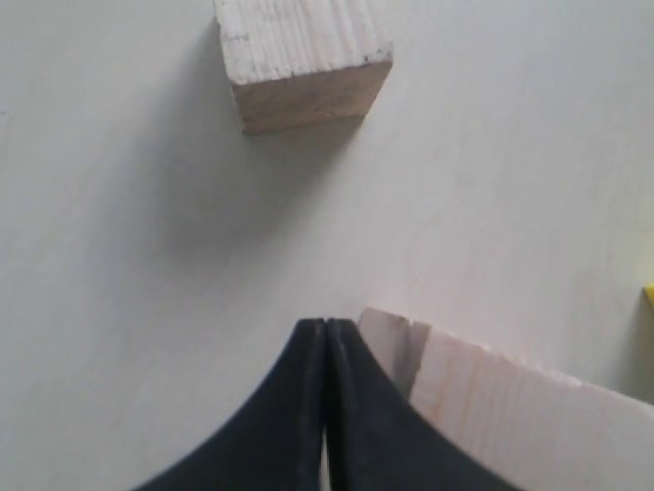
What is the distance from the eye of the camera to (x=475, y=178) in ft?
0.653

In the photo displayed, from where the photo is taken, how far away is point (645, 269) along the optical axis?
20.2 cm

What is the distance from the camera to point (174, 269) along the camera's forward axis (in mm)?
183

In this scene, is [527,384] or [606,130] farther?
[606,130]

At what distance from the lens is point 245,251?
0.186 metres

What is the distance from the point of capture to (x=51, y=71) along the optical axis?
0.616ft

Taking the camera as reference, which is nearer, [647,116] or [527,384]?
[527,384]

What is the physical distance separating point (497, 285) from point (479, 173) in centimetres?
4.4

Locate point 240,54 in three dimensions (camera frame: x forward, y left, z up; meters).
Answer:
(0.145, 0.024, 0.048)

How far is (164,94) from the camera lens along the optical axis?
191mm

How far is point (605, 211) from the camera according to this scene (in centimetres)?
20.3

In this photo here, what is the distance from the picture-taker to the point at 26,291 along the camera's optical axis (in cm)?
17.6

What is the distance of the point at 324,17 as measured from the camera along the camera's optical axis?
0.149 m

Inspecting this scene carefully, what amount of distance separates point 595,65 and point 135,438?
228 mm

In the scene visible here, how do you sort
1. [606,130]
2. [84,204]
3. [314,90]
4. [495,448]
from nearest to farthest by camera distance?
[495,448], [314,90], [84,204], [606,130]

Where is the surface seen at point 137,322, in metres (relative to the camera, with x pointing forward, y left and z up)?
(0.179, 0.066, -0.035)

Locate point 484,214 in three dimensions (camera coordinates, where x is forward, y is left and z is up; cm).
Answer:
(19.8, -6.3, 0.3)

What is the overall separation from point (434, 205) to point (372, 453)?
140mm

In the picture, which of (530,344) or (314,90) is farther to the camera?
(530,344)

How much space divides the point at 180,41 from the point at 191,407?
13.5 centimetres

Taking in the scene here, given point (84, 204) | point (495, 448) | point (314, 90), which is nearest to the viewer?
point (495, 448)

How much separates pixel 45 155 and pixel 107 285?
52 mm

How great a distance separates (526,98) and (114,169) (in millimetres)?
163
